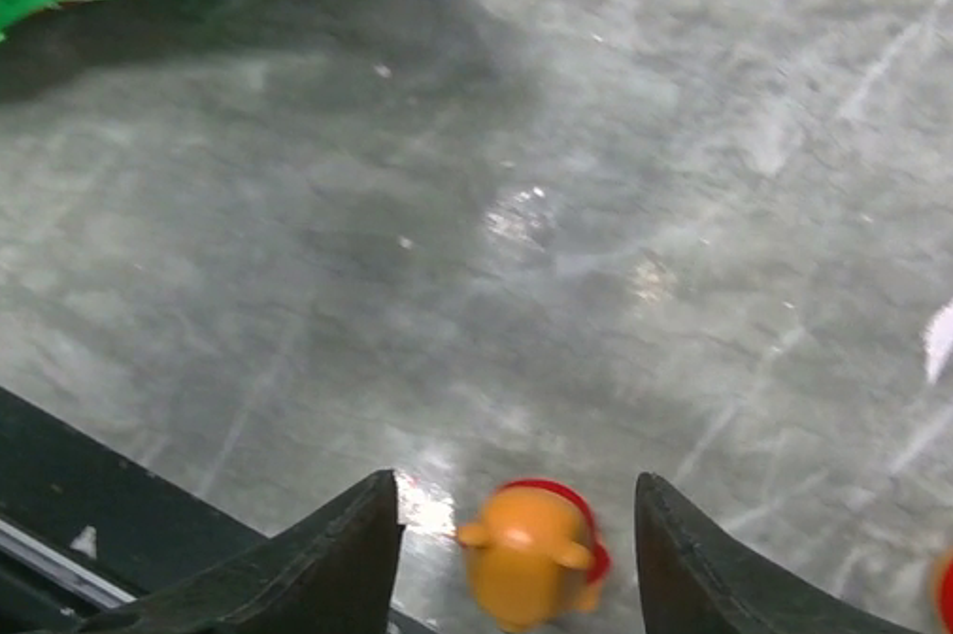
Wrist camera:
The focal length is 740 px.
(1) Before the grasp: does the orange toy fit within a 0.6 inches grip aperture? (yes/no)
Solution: No.
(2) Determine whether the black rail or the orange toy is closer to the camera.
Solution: The orange toy.
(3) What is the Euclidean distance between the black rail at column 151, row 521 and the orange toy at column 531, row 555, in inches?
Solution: 4.6 inches.
